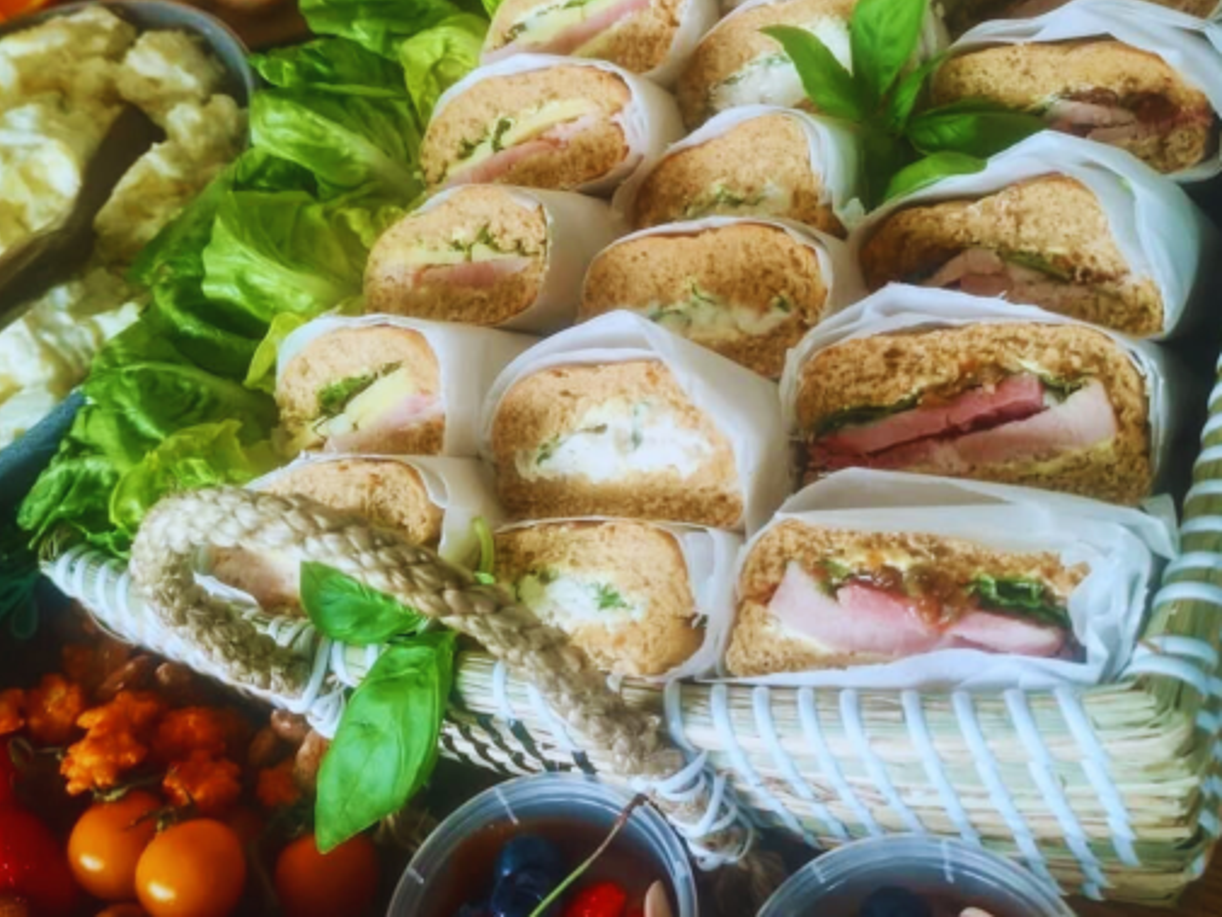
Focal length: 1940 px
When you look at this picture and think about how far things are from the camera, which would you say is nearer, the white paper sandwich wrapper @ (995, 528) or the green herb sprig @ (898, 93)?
That would be the white paper sandwich wrapper.
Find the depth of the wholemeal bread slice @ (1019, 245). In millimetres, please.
About 543 mm from the camera.
